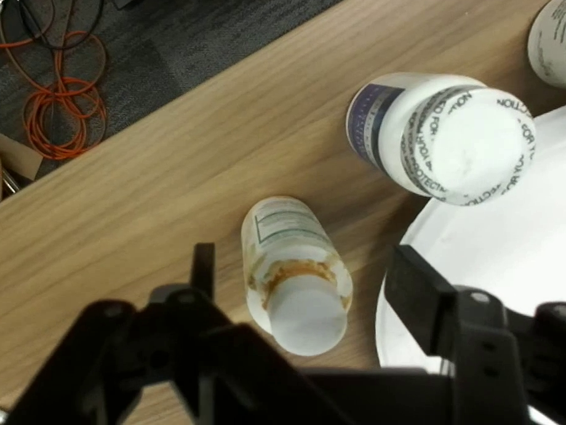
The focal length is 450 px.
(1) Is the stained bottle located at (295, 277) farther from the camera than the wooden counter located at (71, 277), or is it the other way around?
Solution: wooden counter
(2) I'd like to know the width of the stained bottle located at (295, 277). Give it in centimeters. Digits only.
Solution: 4
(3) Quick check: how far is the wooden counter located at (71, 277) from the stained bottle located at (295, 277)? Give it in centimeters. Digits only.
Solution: 15
